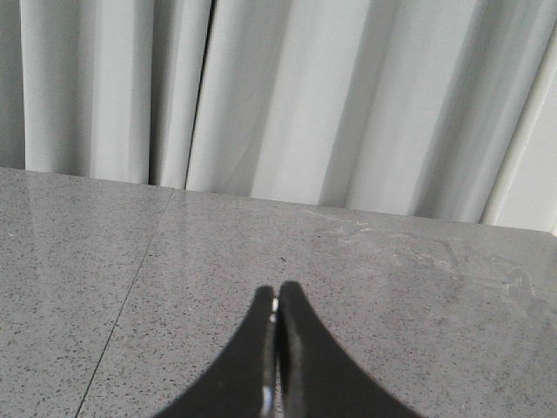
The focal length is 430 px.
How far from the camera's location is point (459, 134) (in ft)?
2.449

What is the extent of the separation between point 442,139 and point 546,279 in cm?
26.3

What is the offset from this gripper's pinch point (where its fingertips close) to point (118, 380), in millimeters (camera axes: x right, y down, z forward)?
(-127, 111, 225)

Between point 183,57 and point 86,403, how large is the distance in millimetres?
471

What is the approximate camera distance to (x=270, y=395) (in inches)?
2.68

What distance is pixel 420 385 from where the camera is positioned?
15.31 inches

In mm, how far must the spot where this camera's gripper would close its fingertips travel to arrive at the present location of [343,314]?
367

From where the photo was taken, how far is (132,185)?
2.256ft

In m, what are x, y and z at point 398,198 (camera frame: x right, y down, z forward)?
(0.215, -0.001, 0.755)

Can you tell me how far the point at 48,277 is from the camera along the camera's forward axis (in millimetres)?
444

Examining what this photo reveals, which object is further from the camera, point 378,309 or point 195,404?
point 378,309

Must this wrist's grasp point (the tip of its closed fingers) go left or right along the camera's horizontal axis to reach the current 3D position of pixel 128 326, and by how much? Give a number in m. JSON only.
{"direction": "left", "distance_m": 0.139}

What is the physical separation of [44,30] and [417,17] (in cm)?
54.8

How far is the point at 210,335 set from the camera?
1.321ft

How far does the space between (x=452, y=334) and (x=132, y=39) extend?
558 mm

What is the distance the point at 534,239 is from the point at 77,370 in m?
0.732

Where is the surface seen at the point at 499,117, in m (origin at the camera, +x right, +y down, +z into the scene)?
(0.370, -0.133, 0.714)

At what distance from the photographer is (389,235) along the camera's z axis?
0.670 meters

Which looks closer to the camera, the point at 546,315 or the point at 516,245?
the point at 546,315

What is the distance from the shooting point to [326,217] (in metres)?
0.695

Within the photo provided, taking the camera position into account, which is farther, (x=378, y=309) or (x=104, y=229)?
(x=104, y=229)

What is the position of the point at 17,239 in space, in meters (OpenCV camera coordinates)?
(-0.297, 0.046, 0.498)

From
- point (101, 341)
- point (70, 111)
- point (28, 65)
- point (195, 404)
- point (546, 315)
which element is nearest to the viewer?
point (195, 404)

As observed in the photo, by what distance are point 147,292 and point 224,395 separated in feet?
1.334

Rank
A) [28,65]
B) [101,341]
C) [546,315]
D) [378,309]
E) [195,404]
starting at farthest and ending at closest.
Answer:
[28,65] → [546,315] → [378,309] → [101,341] → [195,404]

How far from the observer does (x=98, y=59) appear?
2.090ft

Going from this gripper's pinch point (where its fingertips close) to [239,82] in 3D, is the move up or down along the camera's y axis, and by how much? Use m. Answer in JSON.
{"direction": "up", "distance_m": 0.211}
